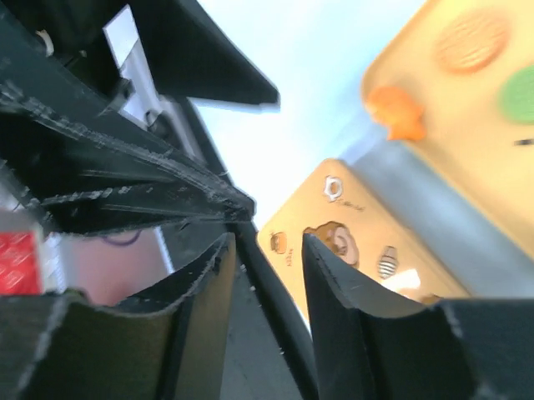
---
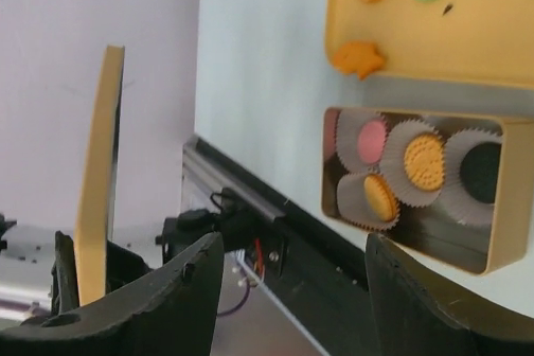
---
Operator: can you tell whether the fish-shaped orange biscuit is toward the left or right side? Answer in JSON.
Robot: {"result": "right"}
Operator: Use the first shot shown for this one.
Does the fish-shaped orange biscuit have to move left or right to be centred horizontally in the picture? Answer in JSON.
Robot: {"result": "left"}
